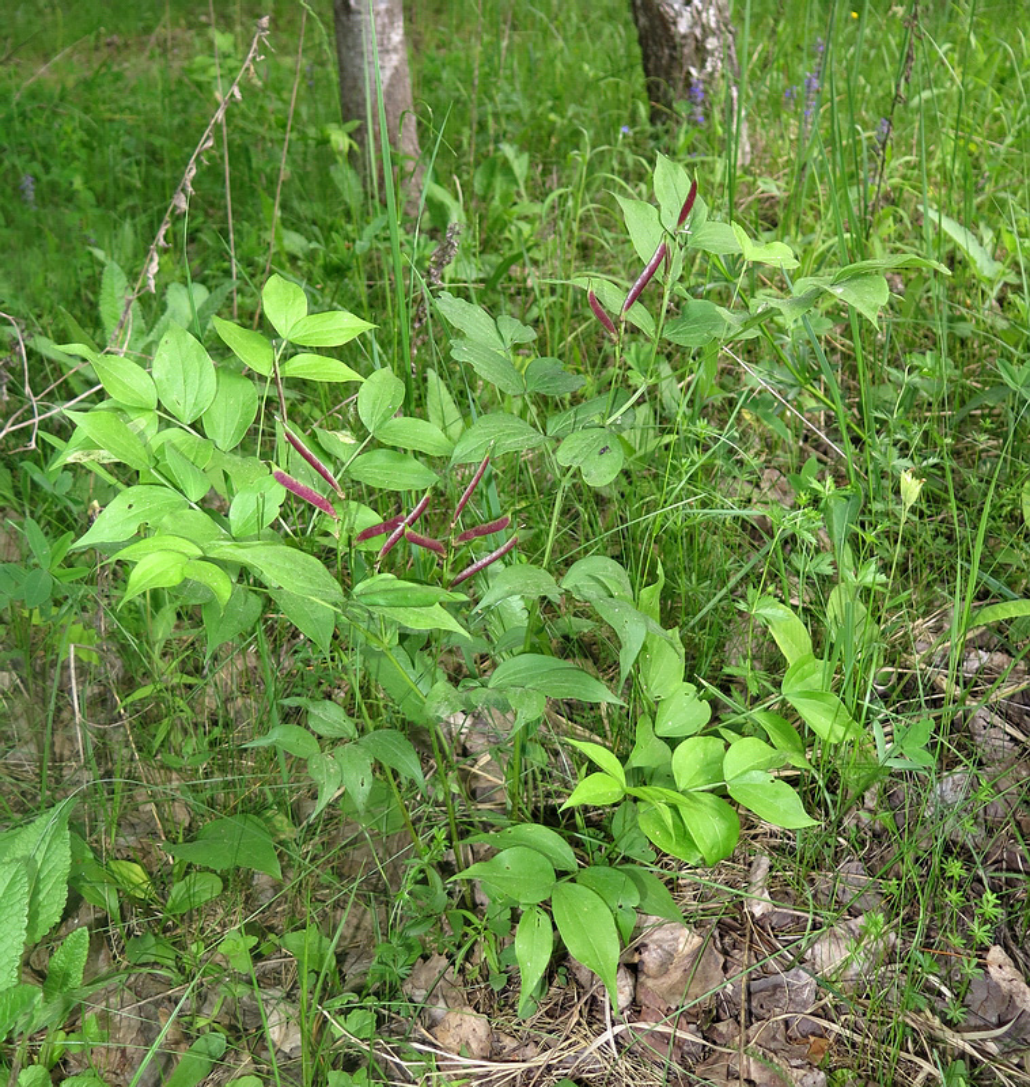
> From where the camera sits, does the broad green leaf located at (551,678) lie nearer than the dry stick located at (188,178)? Write 1 for yes and 0 for no.
1
> is the purple seed pod located at (311,458) nearer to camera compared to the spot at pixel (252,921)
Write 1 for yes and 0 for no.
1
> Would you say the spot at pixel (837,883) lies more than 48 centimetres from where the camera is? Write 1 for yes and 0 for no.
1
> Range to the spot at pixel (936,397) in centimeters?
I'd say 93.9 centimetres.
